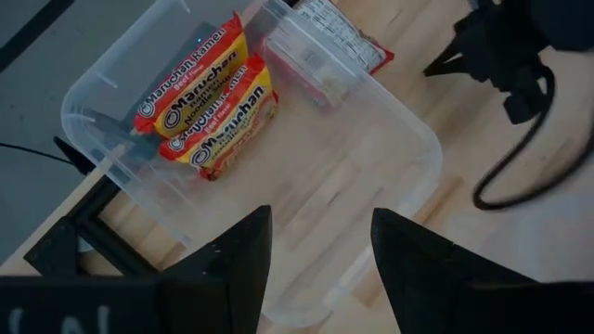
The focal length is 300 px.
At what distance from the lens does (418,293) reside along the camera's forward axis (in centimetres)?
7.4

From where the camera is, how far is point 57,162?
3.799 ft

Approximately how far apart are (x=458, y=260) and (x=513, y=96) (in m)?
0.309

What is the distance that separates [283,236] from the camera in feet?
1.215

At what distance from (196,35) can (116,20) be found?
1.262 m

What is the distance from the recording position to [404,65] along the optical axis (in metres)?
0.393

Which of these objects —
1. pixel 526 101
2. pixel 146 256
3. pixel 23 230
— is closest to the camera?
pixel 526 101

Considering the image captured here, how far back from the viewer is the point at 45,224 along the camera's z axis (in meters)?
0.353

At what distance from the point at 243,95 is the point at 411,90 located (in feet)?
0.766

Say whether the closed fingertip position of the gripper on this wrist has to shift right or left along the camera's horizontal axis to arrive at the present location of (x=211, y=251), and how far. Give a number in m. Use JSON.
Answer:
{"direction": "left", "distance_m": 0.031}

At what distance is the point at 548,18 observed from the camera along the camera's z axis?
20.9 cm

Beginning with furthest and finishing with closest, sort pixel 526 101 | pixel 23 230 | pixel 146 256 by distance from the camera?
1. pixel 23 230
2. pixel 146 256
3. pixel 526 101

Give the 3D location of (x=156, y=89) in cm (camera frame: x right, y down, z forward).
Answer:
(-12.9, -7.3, 27.0)

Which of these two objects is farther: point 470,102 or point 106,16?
point 106,16

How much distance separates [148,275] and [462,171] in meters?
0.406

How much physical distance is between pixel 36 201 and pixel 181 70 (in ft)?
4.172

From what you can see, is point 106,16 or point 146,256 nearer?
point 146,256

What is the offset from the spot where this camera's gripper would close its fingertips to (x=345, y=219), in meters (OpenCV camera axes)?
(0.048, 0.042, 0.265)

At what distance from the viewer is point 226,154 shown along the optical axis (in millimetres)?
319

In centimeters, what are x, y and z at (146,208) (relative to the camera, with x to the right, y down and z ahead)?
(-11.2, 2.8, 22.0)

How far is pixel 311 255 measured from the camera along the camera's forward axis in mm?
370

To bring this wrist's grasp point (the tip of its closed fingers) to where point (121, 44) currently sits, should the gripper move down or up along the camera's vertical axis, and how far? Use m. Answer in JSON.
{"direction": "up", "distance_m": 0.116}

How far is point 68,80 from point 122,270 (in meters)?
1.228

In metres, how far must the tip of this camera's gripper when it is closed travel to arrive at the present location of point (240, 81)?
0.201

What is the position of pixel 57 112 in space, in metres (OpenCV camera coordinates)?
(-0.968, -0.230, 1.190)

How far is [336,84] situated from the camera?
350mm
